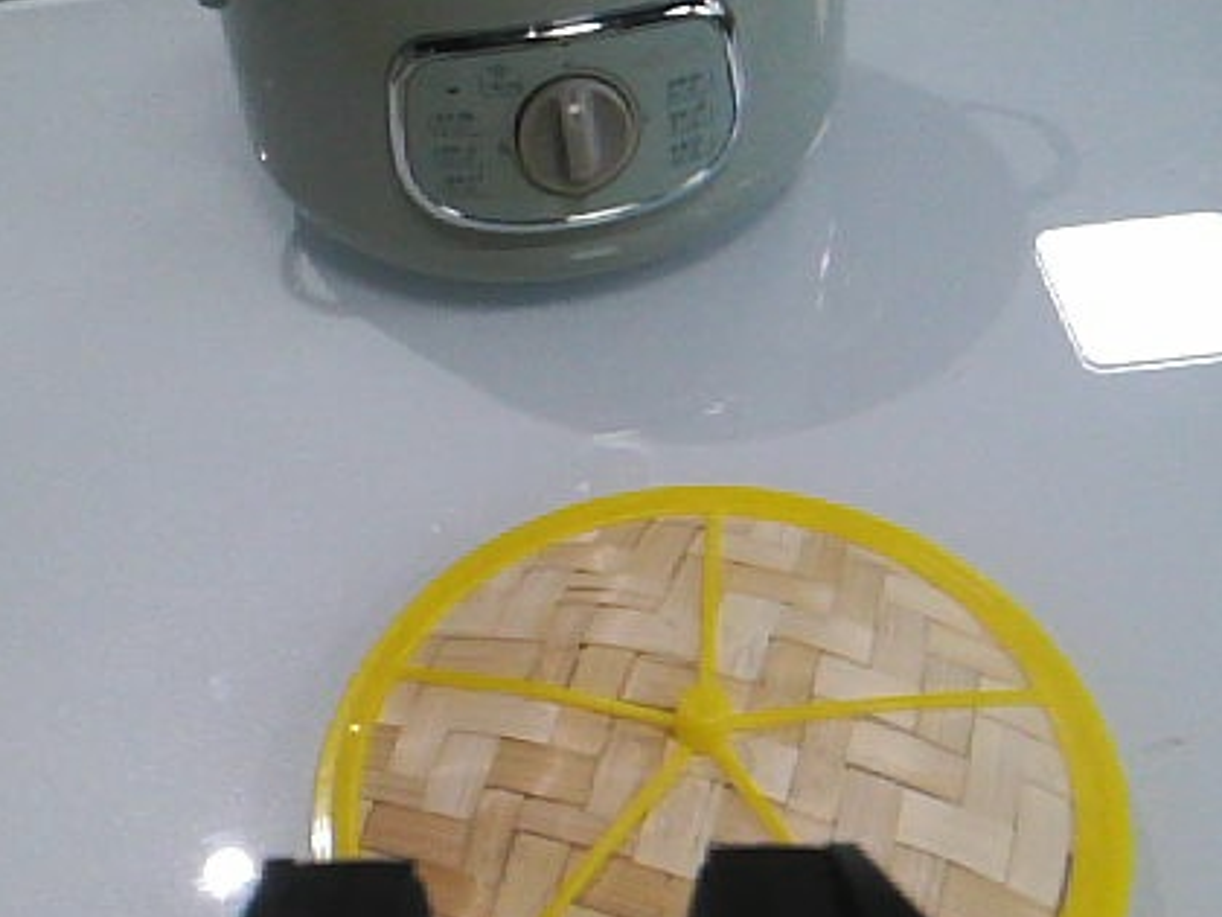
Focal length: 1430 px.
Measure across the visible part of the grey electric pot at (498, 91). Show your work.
Actual span: about 22.2 cm
Edge pixels: (242, 93), (833, 93)
Span in the image = 833 - 242 = 591 px
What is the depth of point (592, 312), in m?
0.555
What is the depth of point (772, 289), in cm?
55.3
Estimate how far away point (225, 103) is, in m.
0.671
